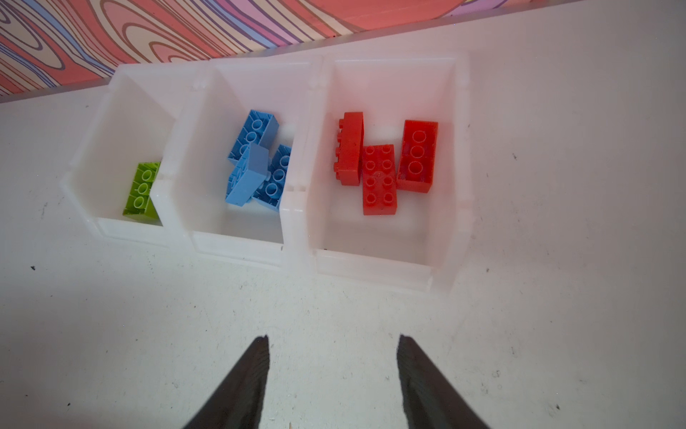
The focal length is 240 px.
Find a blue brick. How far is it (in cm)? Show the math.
Position in the image: (261, 127)
Edge pixels: (239, 133), (270, 148)
Span in pixels = sqrt((270 - 239)**2 + (148 - 133)**2) = 34 px
True span ~ 4.0 cm
Distance = focal length * true span / span in pixels = 240 * 4.0 / 34 = 28.2 cm
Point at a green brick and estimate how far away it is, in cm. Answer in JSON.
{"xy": [139, 210], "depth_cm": 28.3}
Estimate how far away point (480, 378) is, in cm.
19.0
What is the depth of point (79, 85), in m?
0.44
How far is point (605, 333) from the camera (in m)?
0.18
